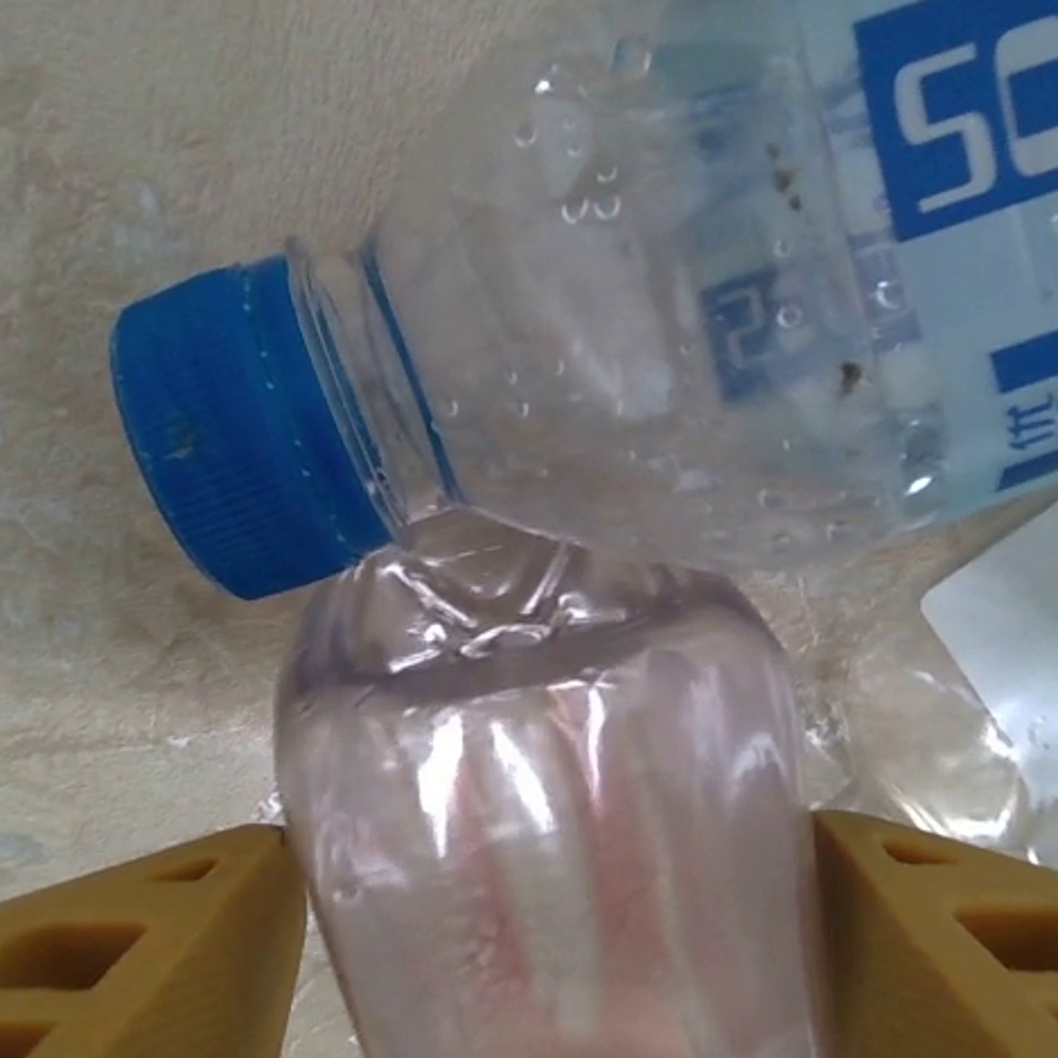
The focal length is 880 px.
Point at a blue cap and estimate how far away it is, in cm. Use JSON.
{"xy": [240, 452], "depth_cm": 7.6}
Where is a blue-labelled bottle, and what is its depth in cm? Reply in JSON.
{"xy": [732, 283], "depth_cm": 6.9}
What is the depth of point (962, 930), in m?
0.066
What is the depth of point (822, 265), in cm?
6.8
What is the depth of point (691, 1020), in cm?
7.9
